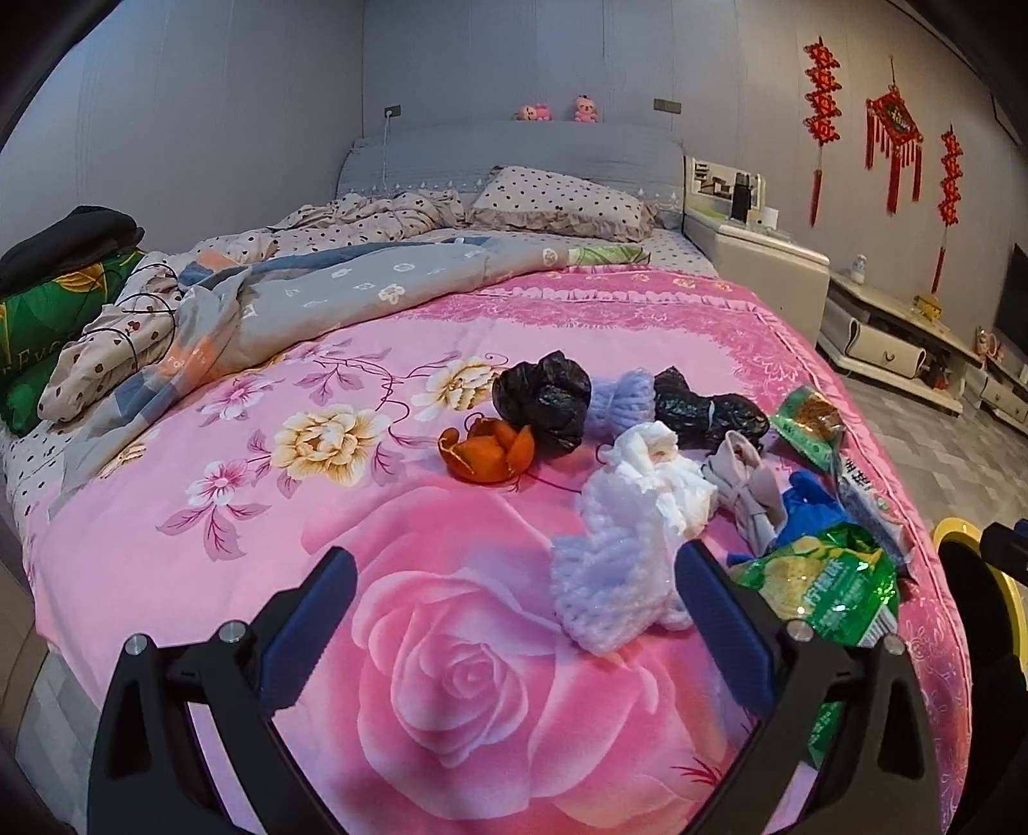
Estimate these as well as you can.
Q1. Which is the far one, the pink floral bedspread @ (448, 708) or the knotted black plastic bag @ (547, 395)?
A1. The knotted black plastic bag.

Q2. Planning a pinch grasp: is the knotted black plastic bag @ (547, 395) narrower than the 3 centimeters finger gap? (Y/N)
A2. N.

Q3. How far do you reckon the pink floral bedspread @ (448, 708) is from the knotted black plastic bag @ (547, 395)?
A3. 199 millimeters.

